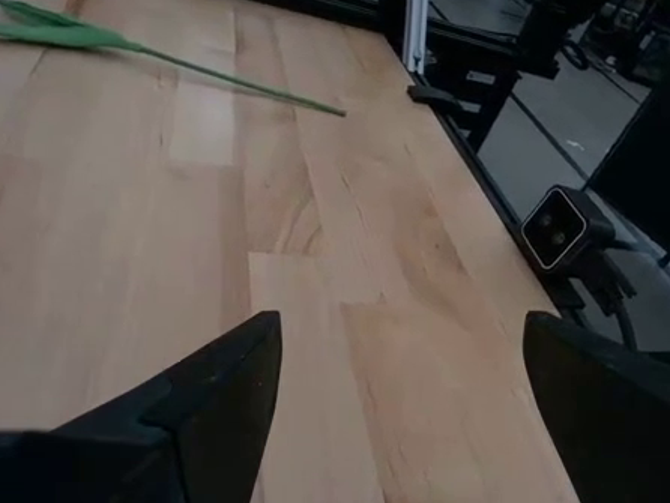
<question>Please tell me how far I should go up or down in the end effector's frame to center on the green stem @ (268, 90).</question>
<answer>Up: 4.4 centimetres.</answer>
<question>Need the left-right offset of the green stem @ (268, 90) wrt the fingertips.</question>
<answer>Left: 9.2 centimetres.</answer>
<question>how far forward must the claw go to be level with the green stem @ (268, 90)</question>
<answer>About 33.5 centimetres.</answer>
